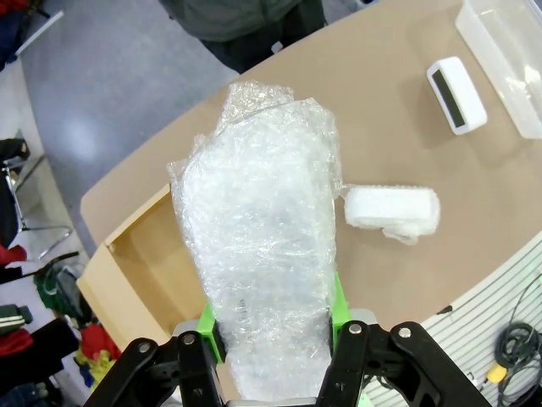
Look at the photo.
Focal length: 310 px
(1) Tell me by how much the surface at (x=359, y=262) is farther from the camera than the surface at (x=395, y=368). (in cm)
Solution: around 45.5 centimeters
(2) The wrapped clock @ (x=263, y=220) nearer to the lens than the surface at (x=339, y=78)? True or false?
Solution: true
(3) Range to the surface at (x=35, y=390) (cm)?
Solution: around 87.9 centimeters
(4) camera to the surface at (x=433, y=119) longer than camera to the surface at (x=111, y=35)? True or false?
Solution: false
(5) In three-dimensional space, how far apart are the surface at (x=433, y=119) and the wrapped clock @ (x=263, y=220) (cm)?
Solution: around 53.3 centimeters
(6) need distance the surface at (x=359, y=262) to the surface at (x=395, y=368)
(in cm)
Solution: around 47.1 centimeters
